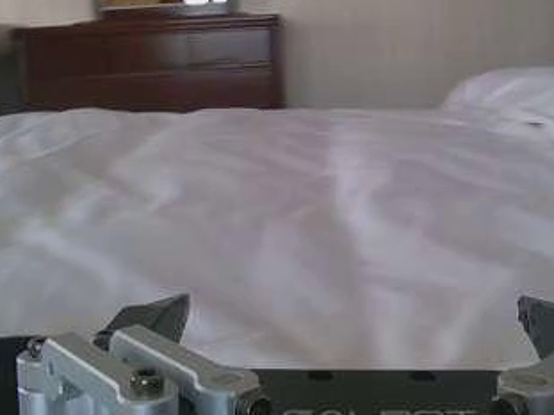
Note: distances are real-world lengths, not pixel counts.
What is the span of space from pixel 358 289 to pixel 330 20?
311.4 cm

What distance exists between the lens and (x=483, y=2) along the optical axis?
131.69 inches

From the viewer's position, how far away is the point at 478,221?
56.3 centimetres

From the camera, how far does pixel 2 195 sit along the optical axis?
2.405 feet

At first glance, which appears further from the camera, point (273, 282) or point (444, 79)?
point (444, 79)

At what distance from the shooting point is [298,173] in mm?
794

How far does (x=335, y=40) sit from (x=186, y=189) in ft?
9.409

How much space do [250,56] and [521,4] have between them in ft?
4.646

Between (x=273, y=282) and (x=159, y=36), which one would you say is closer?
(x=273, y=282)

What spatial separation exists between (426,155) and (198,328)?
1.417 ft

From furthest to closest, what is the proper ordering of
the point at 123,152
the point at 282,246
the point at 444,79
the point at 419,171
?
the point at 444,79 > the point at 123,152 > the point at 419,171 > the point at 282,246

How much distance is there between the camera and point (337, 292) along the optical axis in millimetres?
472

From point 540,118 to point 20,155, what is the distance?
740 millimetres

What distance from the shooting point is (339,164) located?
810 millimetres

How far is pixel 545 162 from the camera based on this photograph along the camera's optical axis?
0.782 meters

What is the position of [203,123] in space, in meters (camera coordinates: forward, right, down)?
(1.262, -0.130, -0.153)

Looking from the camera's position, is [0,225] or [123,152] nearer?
[0,225]

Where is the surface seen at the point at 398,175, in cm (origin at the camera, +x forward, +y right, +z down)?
(70.7, 12.4, -3.3)

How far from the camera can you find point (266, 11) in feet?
11.229

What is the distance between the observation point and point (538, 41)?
3.370 meters

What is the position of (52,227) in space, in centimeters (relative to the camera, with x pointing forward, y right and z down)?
(61.8, -19.3, 1.6)

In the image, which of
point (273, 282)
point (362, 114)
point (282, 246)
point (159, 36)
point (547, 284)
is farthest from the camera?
point (159, 36)

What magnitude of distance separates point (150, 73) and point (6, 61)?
657 mm
